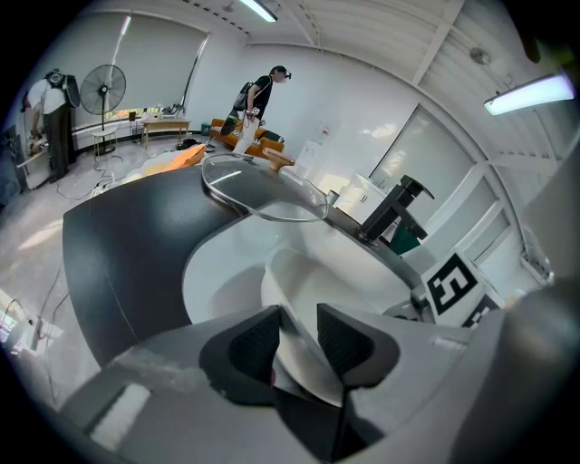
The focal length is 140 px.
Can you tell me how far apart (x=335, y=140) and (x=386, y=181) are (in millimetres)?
1148

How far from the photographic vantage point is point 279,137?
7.687 ft

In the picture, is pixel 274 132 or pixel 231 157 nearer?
pixel 231 157

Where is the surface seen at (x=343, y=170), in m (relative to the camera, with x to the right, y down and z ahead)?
(0.902, -1.151, 2.234)

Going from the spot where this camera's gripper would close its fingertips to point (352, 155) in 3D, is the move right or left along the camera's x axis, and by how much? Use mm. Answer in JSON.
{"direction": "right", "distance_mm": 1013}

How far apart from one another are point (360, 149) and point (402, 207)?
2.417m

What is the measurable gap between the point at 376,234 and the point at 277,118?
3.038 m

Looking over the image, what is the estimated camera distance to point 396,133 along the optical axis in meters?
1.575

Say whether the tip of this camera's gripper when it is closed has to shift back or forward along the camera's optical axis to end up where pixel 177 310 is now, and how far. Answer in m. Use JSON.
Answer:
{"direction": "back", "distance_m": 0.026}

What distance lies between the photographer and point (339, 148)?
2070 millimetres

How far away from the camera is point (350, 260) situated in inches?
11.36

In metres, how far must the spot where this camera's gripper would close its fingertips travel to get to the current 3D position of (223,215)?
0.148

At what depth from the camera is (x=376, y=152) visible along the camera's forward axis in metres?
1.864

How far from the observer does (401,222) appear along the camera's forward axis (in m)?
1.861

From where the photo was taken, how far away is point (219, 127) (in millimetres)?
2235

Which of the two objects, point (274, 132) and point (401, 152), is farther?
point (274, 132)

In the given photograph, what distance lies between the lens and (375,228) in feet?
0.952

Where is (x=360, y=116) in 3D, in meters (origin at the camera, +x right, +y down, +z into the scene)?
(1.105, -1.942, 1.678)

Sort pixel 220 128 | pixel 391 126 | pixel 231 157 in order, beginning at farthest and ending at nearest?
pixel 220 128 > pixel 391 126 > pixel 231 157

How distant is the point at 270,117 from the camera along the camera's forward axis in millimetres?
2247

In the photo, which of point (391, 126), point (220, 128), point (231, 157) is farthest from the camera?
point (220, 128)

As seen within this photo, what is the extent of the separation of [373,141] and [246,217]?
2.612m

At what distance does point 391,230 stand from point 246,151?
301.4 cm

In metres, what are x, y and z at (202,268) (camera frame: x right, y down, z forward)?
(-0.093, 0.035, 0.124)

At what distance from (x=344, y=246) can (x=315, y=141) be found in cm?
256.2

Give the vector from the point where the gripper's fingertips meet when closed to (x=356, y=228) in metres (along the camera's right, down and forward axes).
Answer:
(0.158, -0.069, 0.225)
